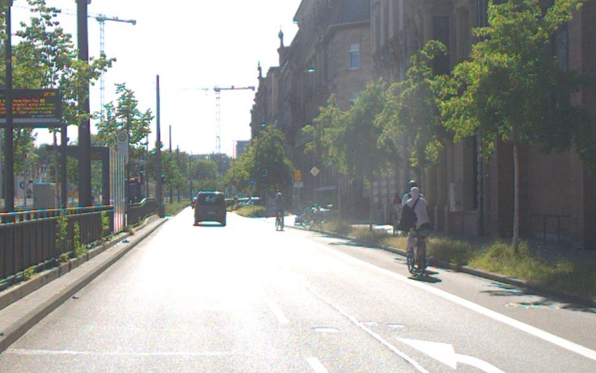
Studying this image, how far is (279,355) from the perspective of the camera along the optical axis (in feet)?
35.5

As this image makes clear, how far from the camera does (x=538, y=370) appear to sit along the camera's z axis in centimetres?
1029

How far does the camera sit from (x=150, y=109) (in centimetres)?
4541

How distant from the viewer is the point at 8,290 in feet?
45.3

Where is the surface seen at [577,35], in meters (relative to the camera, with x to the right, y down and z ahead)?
(7.39, -3.83, 29.42)

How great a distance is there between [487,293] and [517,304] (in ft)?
6.14

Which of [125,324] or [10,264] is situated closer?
[125,324]

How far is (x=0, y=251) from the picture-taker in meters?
13.5

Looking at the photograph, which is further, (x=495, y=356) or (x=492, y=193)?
(x=492, y=193)

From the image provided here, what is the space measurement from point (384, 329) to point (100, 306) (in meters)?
4.18

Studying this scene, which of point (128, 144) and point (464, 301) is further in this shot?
point (128, 144)

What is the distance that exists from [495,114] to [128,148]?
21376mm

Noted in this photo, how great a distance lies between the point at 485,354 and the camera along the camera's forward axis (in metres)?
11.3

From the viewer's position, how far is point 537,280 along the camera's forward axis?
66.0 feet

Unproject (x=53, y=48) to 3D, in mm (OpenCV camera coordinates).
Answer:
(-5739, -3071, 24855)

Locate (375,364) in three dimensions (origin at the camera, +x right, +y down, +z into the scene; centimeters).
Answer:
(74, 162, 1037)

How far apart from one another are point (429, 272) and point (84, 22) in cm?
1153

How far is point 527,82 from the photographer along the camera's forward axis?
79.2 ft

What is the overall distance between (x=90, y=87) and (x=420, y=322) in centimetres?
1384

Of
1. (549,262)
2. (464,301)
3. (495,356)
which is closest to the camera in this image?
(495,356)

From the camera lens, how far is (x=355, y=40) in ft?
257

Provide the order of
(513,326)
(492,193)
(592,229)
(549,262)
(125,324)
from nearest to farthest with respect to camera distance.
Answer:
(125,324)
(513,326)
(549,262)
(592,229)
(492,193)

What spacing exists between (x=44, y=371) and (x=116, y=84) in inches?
1457
